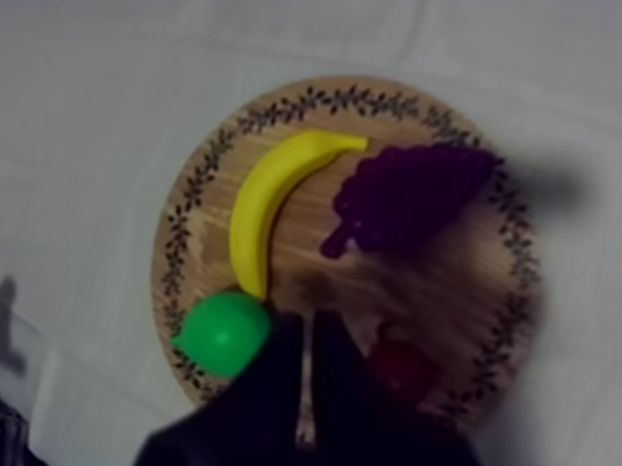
the surface at <210, 229> further than 1000 millimetres from cam
Answer in JSON.
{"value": false}
the surface at <583, 246> further than 800 millimetres from cam
Answer in JSON.
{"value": false}
the surface at <167, 300> further than 200 millimetres from cam
Answer in JSON.
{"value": true}
the surface at <79, 80> further than 1200 millimetres from cam
Answer in JSON.
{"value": false}
the surface at <570, 38> further than 100 millimetres from cam
Answer in JSON.
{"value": true}
